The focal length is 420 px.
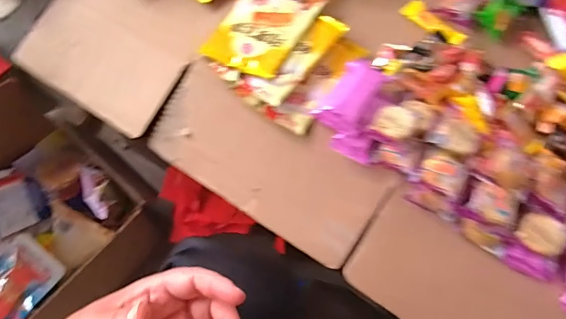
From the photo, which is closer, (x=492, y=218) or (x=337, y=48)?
(x=492, y=218)

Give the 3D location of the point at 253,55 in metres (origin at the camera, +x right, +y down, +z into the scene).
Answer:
(-0.038, -0.128, 0.510)

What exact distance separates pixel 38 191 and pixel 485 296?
2.262ft

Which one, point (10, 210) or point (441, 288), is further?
point (10, 210)

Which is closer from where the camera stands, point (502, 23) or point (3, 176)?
point (502, 23)

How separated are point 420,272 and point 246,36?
0.343 meters

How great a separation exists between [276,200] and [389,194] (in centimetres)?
12.7

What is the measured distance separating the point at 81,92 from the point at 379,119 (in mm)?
369

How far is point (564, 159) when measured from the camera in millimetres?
527

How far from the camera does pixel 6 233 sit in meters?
0.655

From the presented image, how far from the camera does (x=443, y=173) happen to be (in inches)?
18.11

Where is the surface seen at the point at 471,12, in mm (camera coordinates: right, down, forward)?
(240, -191, 568)

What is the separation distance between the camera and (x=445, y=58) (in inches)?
20.94

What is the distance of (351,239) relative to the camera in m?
0.484

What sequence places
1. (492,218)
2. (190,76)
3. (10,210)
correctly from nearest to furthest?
1. (492,218)
2. (190,76)
3. (10,210)

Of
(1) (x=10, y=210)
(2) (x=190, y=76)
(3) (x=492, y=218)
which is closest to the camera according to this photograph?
(3) (x=492, y=218)

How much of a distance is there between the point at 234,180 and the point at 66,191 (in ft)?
1.299

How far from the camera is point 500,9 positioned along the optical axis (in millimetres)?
569

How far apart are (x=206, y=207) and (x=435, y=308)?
1.413ft

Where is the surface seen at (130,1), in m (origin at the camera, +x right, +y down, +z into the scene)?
(-0.210, -0.218, 0.549)

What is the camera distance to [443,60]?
20.88 inches

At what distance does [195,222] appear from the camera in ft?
2.457

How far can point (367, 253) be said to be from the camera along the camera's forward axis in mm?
482
